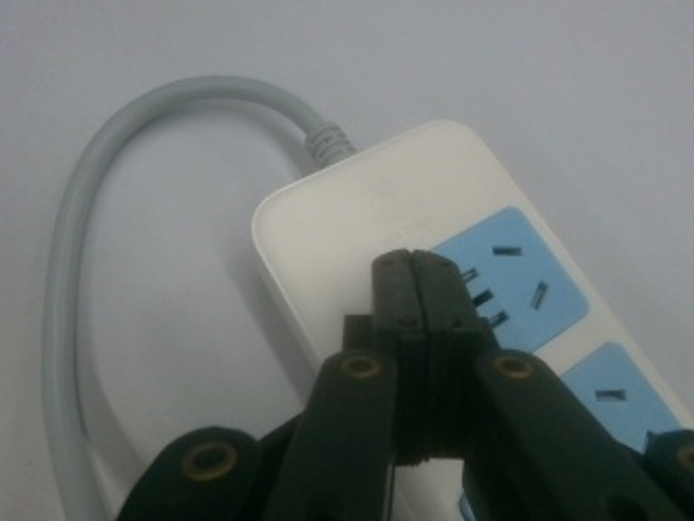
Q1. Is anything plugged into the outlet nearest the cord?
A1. No, it's empty.

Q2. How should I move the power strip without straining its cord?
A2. Hold it by its white casing rather than pulling on the cord.

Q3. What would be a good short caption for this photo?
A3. Black gripper over a power strip

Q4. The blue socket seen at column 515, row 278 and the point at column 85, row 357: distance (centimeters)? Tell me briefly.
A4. Around 11.7 cm.

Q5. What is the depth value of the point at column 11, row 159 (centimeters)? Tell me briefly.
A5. Approximately 14.9 cm.

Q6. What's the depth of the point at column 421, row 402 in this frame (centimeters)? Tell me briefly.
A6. Looks like 7.8 cm.

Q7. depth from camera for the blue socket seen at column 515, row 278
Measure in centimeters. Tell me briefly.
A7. I'd say 11.8 cm.

